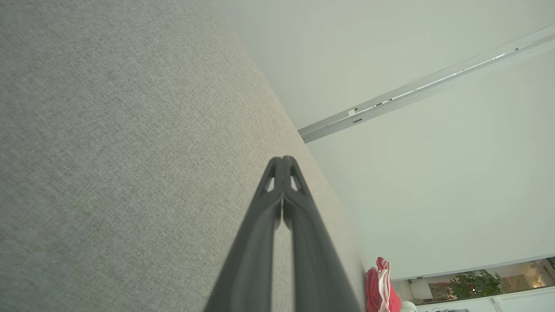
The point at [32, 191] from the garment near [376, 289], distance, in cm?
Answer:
about 63 cm
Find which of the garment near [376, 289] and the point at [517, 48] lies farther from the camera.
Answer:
the point at [517, 48]
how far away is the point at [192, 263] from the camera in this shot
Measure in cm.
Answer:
about 19 cm
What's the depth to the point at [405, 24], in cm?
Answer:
about 63 cm
